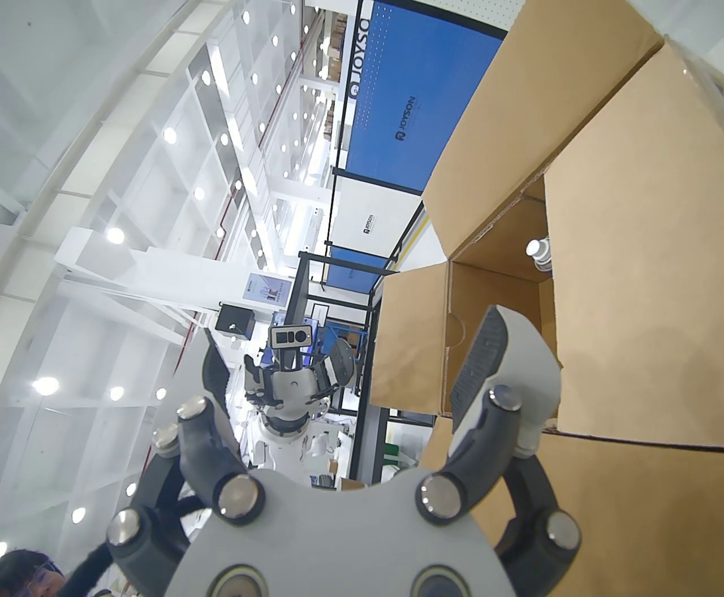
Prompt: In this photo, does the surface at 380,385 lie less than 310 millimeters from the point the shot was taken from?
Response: nope

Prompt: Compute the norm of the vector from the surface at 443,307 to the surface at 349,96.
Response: 2425 millimeters

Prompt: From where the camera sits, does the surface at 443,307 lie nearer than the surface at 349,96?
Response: yep

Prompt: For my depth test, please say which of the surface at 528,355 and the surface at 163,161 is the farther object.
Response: the surface at 163,161

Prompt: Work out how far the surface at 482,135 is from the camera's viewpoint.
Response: 284 millimeters

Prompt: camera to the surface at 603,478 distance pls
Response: 127 millimeters

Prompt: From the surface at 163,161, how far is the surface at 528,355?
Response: 5039 millimeters

